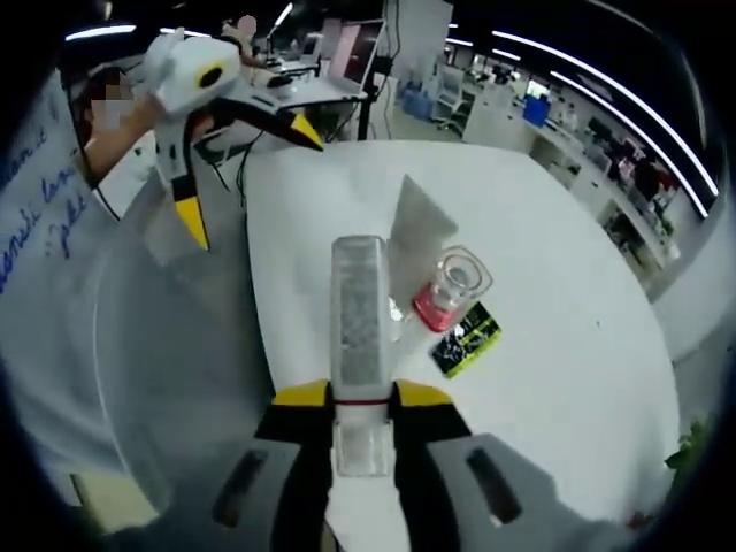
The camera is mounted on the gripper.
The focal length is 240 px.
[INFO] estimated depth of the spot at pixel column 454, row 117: 2745 mm.
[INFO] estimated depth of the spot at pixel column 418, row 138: 2473 mm.
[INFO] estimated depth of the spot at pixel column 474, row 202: 490 mm.
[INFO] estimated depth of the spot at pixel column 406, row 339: 200 mm.
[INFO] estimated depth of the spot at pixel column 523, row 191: 588 mm.
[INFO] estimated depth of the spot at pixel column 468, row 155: 666 mm.
